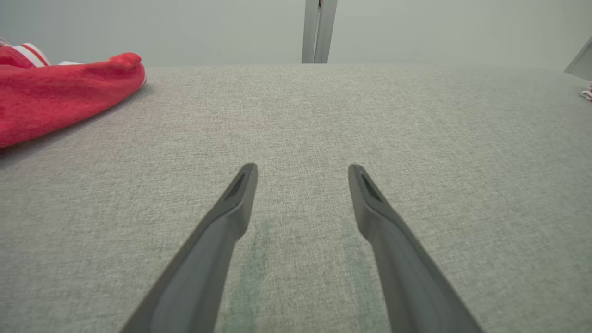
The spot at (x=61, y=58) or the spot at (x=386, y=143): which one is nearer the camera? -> The spot at (x=386, y=143).
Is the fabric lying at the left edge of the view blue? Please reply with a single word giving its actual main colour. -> Red.
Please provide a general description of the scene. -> Gripper fingers extend from the bottom of the view over a broad, mostly empty grey surface with a woven-looking texture. A piece of fabric lies at the upper left, and a small, partly visible item sits at the far right edge. A pale backdrop with a grey vertical post stands behind the surface.
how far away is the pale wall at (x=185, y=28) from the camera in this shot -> 20 in.
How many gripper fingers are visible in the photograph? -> Two gripper fingers are visible.
